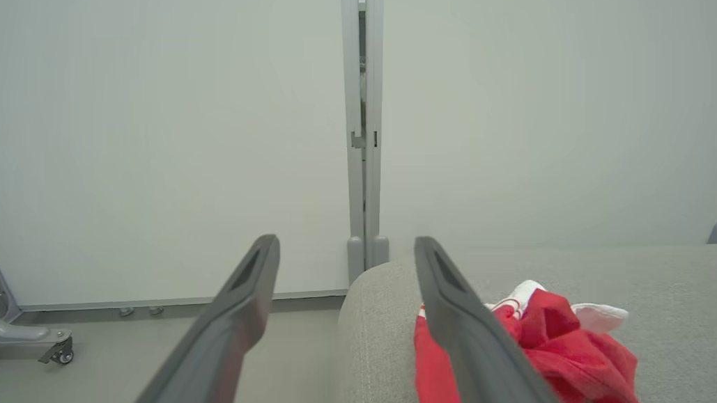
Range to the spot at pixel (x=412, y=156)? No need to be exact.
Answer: The depth is 0.83 m.
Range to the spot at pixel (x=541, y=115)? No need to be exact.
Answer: The depth is 0.81 m.
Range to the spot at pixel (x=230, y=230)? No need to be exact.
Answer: The depth is 0.85 m.
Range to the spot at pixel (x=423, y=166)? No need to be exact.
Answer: The depth is 0.83 m.
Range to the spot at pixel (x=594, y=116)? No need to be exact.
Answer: The depth is 0.83 m.
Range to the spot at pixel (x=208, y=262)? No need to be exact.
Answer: The depth is 0.88 m.
